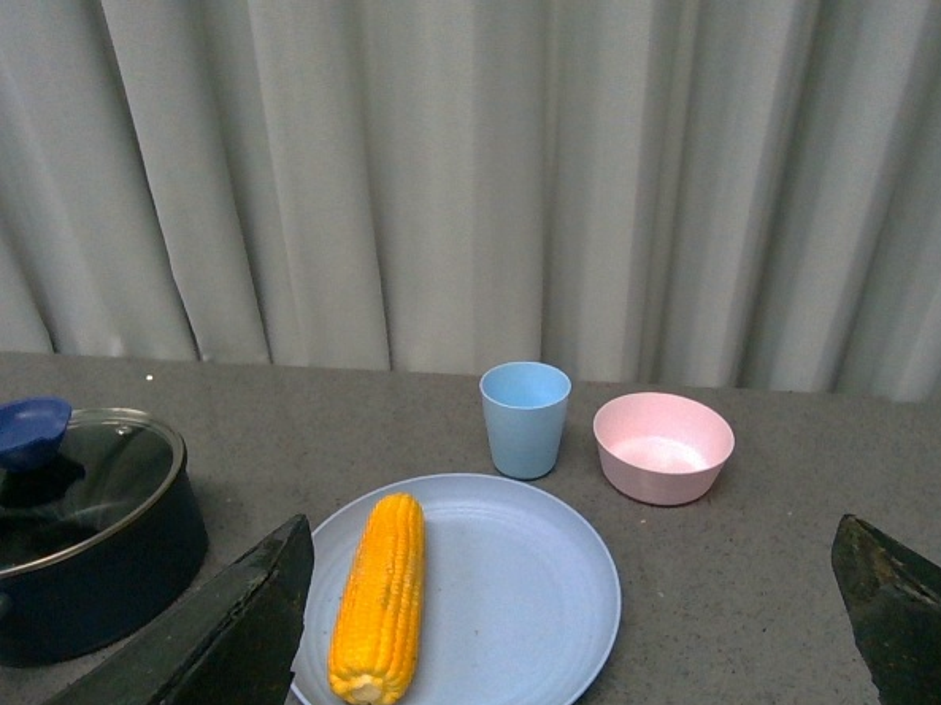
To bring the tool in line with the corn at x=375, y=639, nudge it left.
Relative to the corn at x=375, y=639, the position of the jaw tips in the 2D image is higher.
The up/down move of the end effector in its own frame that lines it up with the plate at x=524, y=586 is 28 cm down.
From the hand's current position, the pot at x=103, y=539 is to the left.
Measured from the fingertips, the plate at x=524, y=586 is 37 cm away.
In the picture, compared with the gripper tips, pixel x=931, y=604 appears lower.
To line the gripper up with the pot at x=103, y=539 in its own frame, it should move 25 cm left and 20 cm down.
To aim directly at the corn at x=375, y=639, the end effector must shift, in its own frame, down.
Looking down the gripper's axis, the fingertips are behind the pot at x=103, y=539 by 20 cm.
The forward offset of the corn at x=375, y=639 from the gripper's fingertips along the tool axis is 16 cm.
